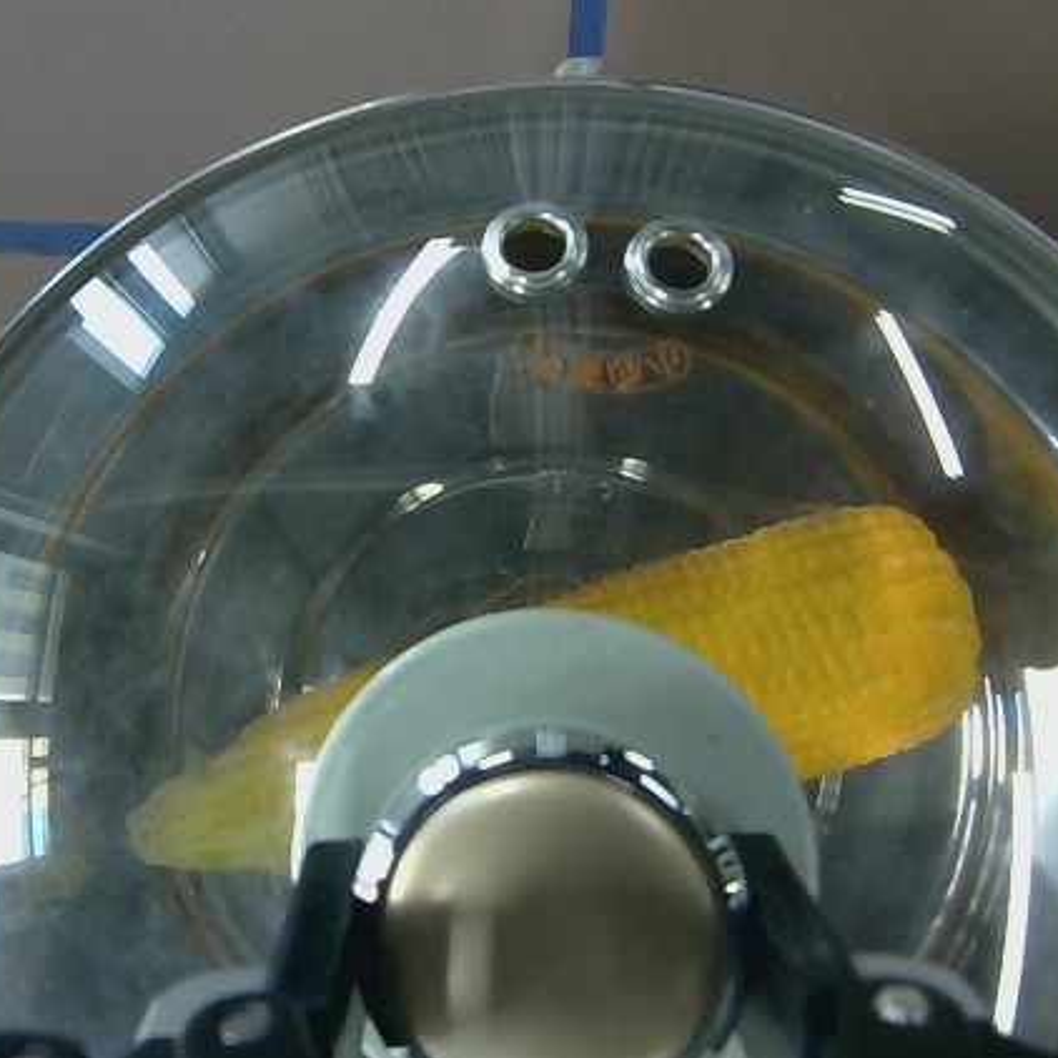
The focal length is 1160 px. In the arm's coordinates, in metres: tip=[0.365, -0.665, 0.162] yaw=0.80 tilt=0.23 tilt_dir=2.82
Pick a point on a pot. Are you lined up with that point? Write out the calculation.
Pot: at (460, 354)
Where the gripper would land: (540, 901)
Gap right in the picture ≈ -0.015 m
Gap up in the picture ≈ 0.089 m
Picture right, in the arm's axes = (cos(yaw), sin(yaw)) = (cos(0.80), sin(0.80)) = (0.697, 0.717)
Picture up, in the arm's axes = (-sin(yaw), cos(yaw)) = (-0.717, 0.697)
Move = gap right × picture right + gap up × picture up = -0.015 × (0.697, 0.717) + 0.089 × (-0.717, 0.697) = (-0.074, 0.051) m
Target = tip + move = (0.365, -0.665) + (-0.074, 0.051) = (0.291, -0.614) m
Length of the move = √((-0.074)² + 0.051²) = 0.090 m
Lined up (within 0.02 m)? 0.090 ≥ 0.02, so no
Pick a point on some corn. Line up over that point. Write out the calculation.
Corn: at (833, 612)
Where the gripper would land: (540, 901)
Gap right in the picture ≈ 0.054 m
Gap up in the picture ≈ 0.037 m
Picture right, in the arm's axes = (cos(yaw), sin(yaw)) = (cos(0.80), sin(0.80)) = (0.697, 0.717)
Picture up, in the arm's axes = (-sin(yaw), cos(yaw)) = (-0.717, 0.697)
Move = gap right × picture right + gap up × picture up = 0.054 × (0.697, 0.717) + 0.037 × (-0.717, 0.697) = (0.011, 0.065) m
Target = tip + move = (0.365, -0.665) + (0.011, 0.065) = (0.376, -0.600) m
Length of the move = √(0.011² + 0.065²) = 0.066 m
Lined up to begin with (within 0.02 m)? 0.066 ≥ 0.02, so no
